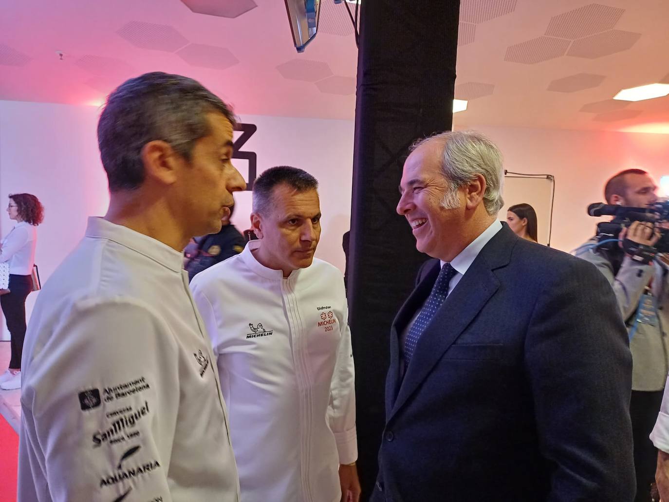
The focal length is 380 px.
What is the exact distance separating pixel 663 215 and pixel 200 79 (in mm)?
4190

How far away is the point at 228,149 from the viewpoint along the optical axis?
2.63 feet

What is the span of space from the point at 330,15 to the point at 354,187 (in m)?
2.07

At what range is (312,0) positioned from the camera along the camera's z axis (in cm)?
165

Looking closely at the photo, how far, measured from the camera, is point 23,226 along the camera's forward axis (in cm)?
399

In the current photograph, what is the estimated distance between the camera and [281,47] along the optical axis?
11.5 ft

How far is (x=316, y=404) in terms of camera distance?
1352mm

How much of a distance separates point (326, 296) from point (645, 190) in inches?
72.5

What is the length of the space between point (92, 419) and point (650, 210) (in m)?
2.31

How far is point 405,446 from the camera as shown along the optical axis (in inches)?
39.5

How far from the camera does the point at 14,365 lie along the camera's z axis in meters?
3.98

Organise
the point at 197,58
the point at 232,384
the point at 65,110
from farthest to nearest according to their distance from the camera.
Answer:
1. the point at 65,110
2. the point at 197,58
3. the point at 232,384

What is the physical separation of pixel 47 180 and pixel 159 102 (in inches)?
217

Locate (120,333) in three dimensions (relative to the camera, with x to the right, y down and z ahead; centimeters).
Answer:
(-32, 12, 57)

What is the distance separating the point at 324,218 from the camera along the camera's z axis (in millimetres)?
5488

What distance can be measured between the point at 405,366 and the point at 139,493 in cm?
76

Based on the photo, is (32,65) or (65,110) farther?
(65,110)

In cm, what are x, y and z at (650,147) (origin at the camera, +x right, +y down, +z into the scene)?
(477, -157, 580)

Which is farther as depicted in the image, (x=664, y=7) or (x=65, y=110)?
(x=65, y=110)

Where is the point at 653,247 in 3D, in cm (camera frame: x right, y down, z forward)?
(150, -2, 180)

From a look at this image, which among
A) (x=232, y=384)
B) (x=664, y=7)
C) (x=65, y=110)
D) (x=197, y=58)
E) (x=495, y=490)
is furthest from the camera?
(x=65, y=110)

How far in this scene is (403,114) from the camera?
146cm

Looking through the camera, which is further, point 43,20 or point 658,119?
point 658,119
